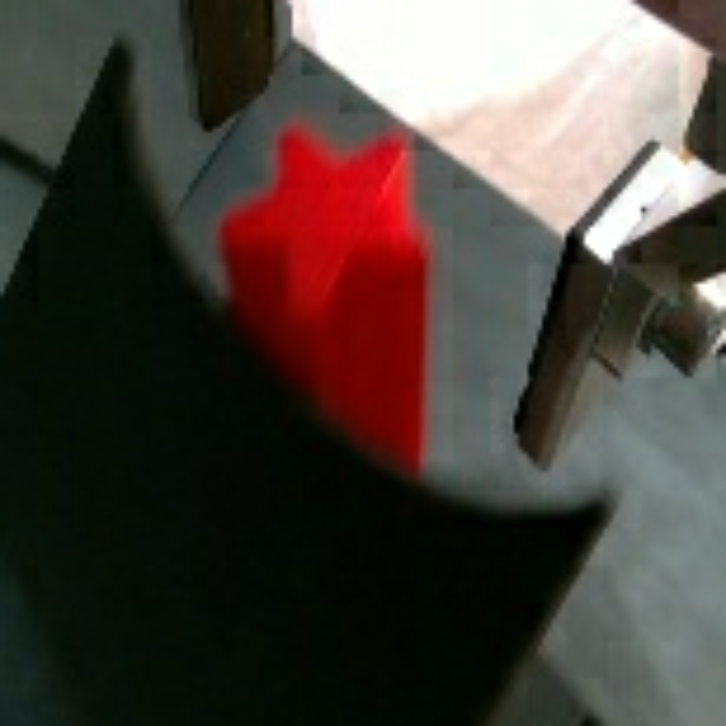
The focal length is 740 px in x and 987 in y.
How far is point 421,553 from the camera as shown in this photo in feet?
0.340

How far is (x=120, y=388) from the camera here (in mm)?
136

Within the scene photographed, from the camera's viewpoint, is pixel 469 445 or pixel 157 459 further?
pixel 469 445

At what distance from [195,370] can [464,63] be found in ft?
1.780

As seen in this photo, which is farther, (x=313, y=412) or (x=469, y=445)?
(x=469, y=445)

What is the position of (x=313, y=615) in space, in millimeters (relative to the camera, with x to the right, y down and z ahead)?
(-7, 28, 110)

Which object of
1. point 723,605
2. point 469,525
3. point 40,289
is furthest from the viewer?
point 723,605

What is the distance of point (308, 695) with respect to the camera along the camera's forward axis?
0.109m

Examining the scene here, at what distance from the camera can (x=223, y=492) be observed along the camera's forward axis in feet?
0.397

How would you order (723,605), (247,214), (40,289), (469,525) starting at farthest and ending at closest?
(723,605) → (40,289) → (247,214) → (469,525)

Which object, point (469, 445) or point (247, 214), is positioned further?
point (469, 445)

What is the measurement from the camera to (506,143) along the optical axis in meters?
0.597

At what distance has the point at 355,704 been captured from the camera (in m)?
0.105

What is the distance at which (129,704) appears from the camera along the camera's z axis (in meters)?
0.124

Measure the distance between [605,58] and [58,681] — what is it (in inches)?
21.66

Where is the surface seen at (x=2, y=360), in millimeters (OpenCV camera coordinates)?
(-77, 0, 153)

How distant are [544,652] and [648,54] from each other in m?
0.387

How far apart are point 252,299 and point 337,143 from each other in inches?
16.00

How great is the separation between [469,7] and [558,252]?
24.3cm

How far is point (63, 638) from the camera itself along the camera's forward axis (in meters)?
0.134

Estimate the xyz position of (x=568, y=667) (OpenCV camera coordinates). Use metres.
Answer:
(0.085, 0.095, 0.310)

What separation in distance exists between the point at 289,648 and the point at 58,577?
53 millimetres

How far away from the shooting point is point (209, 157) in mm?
498
